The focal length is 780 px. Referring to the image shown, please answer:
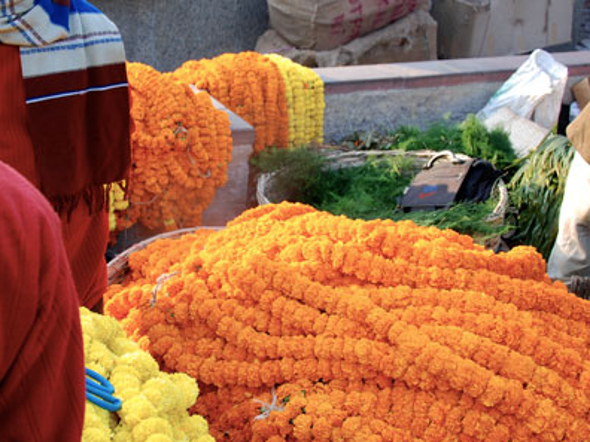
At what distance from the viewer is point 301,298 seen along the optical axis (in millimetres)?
2106

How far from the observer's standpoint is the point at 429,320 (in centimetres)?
204

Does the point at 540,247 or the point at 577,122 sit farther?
the point at 540,247

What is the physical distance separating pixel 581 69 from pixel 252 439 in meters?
4.32

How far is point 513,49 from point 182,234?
5.57m

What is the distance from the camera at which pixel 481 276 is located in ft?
7.15

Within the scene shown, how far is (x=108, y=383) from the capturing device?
5.34ft

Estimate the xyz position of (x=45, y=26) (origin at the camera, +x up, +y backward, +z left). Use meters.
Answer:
(0.54, -2.10, 0.69)

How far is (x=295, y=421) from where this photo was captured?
187 cm

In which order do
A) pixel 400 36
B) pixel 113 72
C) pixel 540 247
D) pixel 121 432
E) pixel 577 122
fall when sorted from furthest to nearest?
pixel 400 36
pixel 540 247
pixel 577 122
pixel 113 72
pixel 121 432

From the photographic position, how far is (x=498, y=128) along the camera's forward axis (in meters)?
4.68

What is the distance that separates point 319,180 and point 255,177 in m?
0.37

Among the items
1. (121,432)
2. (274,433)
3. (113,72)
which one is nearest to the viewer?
(121,432)

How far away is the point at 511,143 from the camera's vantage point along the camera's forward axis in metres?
4.65

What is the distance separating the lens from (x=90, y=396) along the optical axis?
1569mm

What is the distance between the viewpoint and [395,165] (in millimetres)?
4159

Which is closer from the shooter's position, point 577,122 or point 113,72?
point 113,72

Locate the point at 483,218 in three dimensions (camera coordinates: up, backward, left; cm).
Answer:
(2, -364, -86)

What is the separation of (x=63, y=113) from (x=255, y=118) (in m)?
2.09

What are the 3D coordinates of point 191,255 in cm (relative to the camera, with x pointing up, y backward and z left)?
(-11, -243, 33)

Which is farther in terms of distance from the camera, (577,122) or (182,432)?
(577,122)

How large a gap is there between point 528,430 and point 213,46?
555cm

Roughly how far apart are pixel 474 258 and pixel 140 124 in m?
1.75
